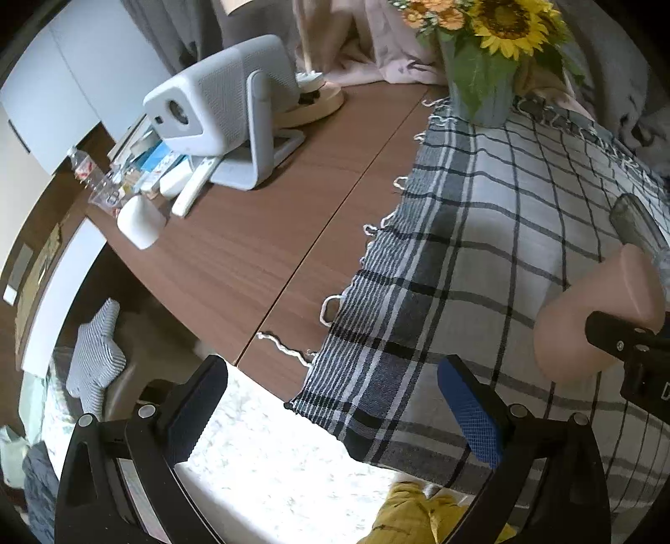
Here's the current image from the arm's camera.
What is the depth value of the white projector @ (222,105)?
Around 200 millimetres.
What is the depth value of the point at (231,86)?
Around 193 millimetres.
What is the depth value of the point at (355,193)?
Around 271 millimetres.
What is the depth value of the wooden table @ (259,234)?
Around 271 millimetres.
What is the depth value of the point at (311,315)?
Around 214 millimetres.
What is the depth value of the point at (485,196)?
Around 227 millimetres.
